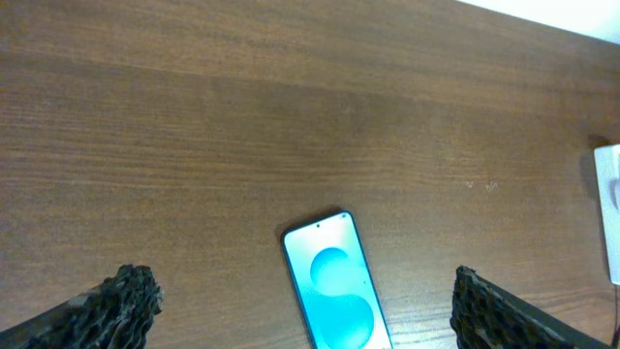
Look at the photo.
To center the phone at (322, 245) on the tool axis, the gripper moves 1.1 centimetres to the right and 11.9 centimetres down.
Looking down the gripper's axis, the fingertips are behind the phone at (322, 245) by 16.8 centimetres.
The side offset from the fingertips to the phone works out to 1.1 centimetres to the right.
